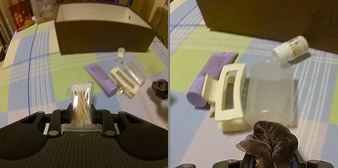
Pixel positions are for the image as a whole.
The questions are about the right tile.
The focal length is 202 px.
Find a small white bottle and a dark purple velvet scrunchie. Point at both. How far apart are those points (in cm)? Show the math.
Small white bottle: at (291, 50), depth ≈ 26.2 cm
Dark purple velvet scrunchie: at (271, 147), depth ≈ 12.5 cm
Difference in the image plane ≈ 10.2 cm
Depth difference = 26.2 - 12.5 = 13.7 cm
Total distance = √(difference in the image plane² + depth difference²) = √(10.2² + 13.7²) = 17.1 cm
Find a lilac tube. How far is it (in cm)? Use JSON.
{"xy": [210, 77], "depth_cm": 23.2}
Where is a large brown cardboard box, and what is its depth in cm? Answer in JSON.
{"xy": [300, 9], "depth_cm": 24.1}
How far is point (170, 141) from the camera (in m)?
0.23
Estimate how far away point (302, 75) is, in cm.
26.1
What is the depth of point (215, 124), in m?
0.23
